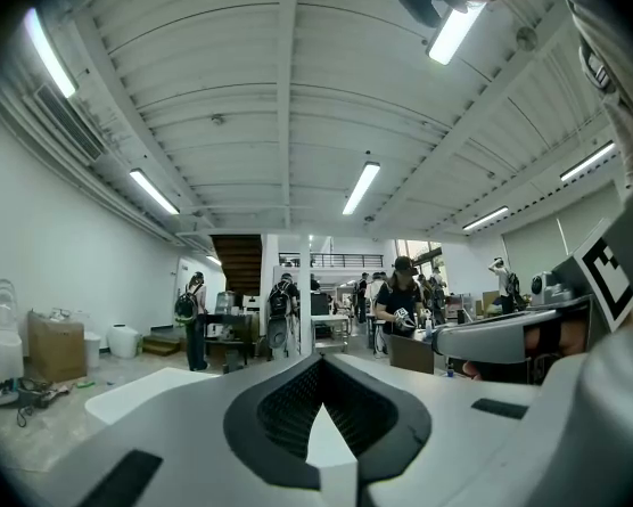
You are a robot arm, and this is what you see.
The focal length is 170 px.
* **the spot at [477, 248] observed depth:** 4.09 m
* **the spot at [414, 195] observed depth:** 2.85 m
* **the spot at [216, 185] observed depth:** 2.50 m
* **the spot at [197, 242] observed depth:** 4.10 m
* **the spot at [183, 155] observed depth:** 1.82 m
